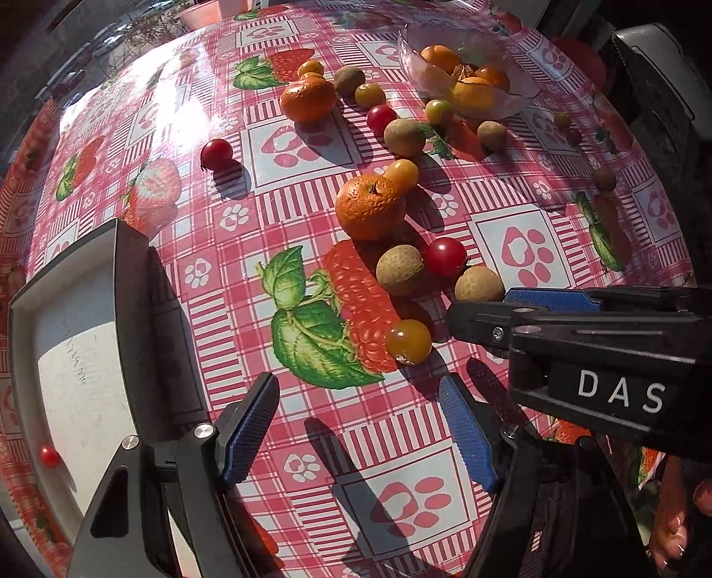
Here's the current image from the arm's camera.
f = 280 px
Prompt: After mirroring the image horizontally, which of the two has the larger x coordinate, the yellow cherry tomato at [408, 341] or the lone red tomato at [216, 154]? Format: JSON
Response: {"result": "the lone red tomato"}

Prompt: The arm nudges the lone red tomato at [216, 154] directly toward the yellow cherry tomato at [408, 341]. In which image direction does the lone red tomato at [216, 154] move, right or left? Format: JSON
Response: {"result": "right"}

